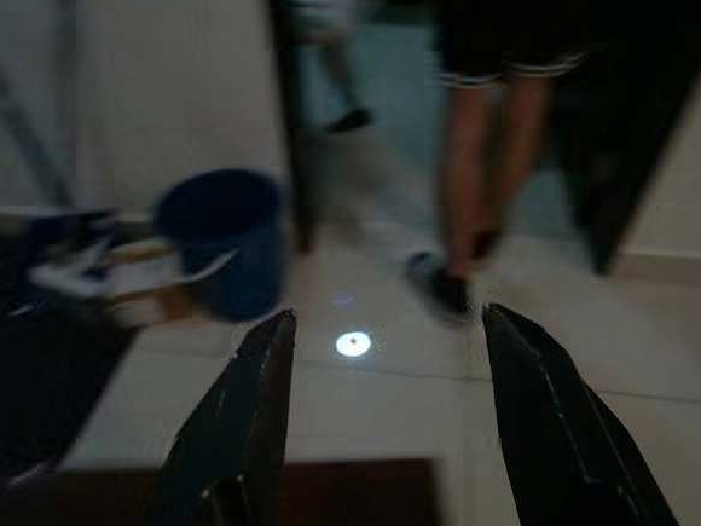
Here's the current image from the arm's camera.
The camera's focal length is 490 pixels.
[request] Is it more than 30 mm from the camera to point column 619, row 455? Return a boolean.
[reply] true
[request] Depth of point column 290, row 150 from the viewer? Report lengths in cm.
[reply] around 109.9 cm
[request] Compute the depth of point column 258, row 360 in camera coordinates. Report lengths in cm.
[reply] around 8.6 cm
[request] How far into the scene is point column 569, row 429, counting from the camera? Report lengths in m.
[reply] around 0.073 m
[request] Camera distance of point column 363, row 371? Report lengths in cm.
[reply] around 103.8 cm
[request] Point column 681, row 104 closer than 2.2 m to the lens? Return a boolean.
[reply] true
